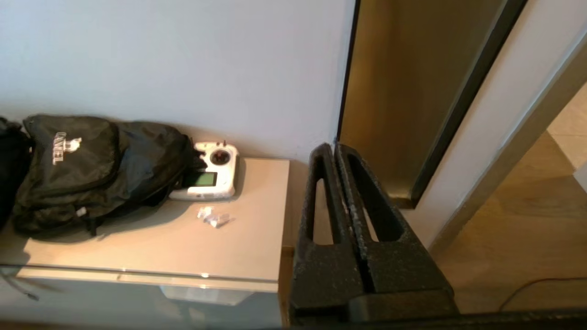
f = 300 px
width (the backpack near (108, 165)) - 0.351 meters.
